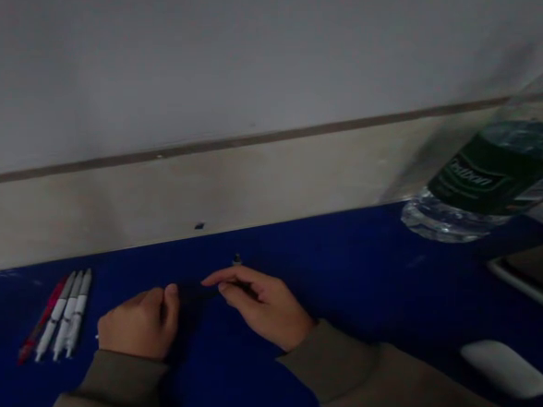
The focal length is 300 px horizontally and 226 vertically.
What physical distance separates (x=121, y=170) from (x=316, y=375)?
0.33 m

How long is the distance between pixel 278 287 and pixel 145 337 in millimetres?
148

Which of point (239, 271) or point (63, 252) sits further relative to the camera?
point (63, 252)

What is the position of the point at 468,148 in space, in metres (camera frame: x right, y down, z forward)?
(0.210, -0.078, 0.436)

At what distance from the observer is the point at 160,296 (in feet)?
0.96

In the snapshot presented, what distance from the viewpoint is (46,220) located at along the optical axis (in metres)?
0.31

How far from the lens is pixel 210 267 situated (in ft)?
1.32

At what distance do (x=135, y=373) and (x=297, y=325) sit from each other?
0.16m

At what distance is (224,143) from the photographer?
345 millimetres

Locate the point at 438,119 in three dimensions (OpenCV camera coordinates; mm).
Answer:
(186, -128, 452)

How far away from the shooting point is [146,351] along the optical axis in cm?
24.7

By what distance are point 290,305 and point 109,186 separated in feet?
0.85

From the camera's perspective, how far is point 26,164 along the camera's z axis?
25.5 cm

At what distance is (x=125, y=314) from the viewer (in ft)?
0.84

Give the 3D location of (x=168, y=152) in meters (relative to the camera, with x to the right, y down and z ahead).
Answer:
(-0.110, -0.075, 0.319)

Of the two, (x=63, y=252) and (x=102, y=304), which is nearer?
(x=102, y=304)

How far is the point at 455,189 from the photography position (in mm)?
446

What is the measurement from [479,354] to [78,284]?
1.470 feet

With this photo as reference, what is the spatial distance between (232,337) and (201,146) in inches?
11.52

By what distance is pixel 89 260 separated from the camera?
38.5cm
